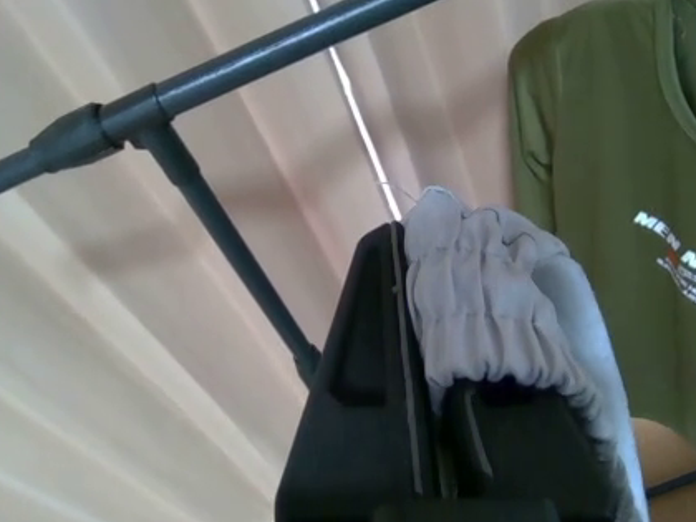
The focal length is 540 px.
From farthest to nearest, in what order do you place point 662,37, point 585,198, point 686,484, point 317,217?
point 686,484 → point 317,217 → point 585,198 → point 662,37

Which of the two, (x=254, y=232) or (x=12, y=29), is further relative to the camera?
(x=254, y=232)

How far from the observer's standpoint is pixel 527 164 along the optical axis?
0.46m

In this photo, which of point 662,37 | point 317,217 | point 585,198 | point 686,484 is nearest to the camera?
point 662,37

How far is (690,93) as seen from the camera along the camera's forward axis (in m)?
0.32

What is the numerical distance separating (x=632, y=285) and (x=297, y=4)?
1.266 ft

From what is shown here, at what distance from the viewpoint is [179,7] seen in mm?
464

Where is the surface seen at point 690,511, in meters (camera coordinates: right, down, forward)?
(0.629, 0.461, 0.947)

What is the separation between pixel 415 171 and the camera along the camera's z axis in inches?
23.45

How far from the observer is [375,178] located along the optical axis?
1.934 feet

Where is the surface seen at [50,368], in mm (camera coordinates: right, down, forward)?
(-393, 142, 723)

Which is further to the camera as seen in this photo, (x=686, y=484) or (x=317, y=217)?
(x=686, y=484)

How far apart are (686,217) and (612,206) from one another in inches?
2.23

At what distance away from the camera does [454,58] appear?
522 millimetres

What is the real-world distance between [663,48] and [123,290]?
1.935 feet

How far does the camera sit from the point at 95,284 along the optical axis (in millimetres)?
634

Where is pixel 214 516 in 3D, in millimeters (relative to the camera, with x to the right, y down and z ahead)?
(-273, 523, 1104)

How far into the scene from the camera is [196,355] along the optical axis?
0.74 m

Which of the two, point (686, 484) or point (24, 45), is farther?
point (686, 484)

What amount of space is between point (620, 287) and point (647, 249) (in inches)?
2.48

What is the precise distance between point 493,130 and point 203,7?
31.3cm

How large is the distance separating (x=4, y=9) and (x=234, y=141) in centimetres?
21.0

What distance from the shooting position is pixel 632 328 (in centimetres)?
51.1
